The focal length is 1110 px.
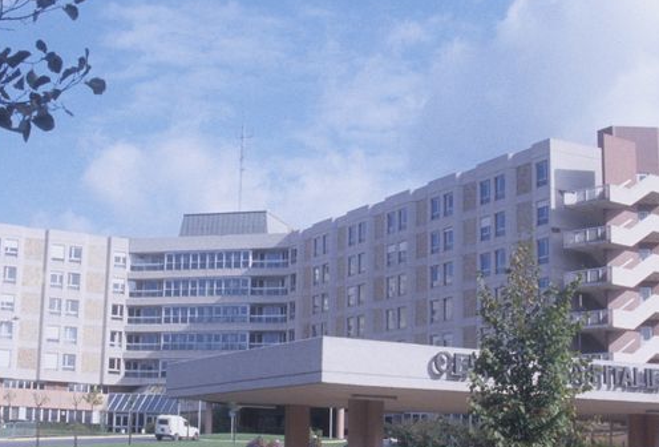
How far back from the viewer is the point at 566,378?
2312cm

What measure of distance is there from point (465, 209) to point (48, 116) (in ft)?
230

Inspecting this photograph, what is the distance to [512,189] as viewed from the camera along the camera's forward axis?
7182 cm

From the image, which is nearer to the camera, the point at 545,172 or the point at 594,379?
the point at 594,379

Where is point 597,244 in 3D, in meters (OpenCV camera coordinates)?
(16.20, 1.25, 67.28)

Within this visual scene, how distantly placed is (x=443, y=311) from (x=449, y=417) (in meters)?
11.2

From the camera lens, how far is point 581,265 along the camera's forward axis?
6925cm

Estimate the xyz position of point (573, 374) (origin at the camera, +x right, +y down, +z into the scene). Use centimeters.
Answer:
(514, 318, 2340)

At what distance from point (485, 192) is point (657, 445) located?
1543 inches

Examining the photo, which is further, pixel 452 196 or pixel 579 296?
pixel 452 196

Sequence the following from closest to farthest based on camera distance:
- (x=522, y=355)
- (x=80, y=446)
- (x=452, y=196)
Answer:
(x=522, y=355) < (x=80, y=446) < (x=452, y=196)

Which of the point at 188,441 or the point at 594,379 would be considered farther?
the point at 188,441

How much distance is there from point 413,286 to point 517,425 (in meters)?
56.1

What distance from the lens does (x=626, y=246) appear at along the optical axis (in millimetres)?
67653

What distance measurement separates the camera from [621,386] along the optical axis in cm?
3079

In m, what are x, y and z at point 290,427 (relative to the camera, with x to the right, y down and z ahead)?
(-1.16, 6.02, 32.71)

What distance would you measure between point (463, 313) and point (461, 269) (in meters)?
3.00

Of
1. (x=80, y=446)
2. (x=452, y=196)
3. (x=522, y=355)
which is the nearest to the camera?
(x=522, y=355)

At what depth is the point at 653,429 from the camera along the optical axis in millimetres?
36261

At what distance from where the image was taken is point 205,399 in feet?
110

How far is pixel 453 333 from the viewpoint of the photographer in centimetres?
7466

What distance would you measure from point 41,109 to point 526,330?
1817 centimetres

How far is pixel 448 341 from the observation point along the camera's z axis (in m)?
75.1
